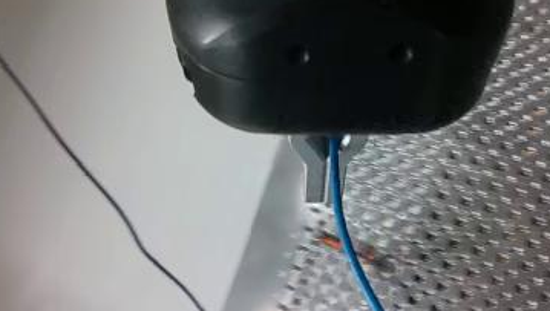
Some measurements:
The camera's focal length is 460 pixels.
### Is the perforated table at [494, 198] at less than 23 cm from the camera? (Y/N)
N

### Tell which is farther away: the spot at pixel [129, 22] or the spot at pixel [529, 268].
the spot at pixel [129, 22]

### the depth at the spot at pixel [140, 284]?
51.9 cm

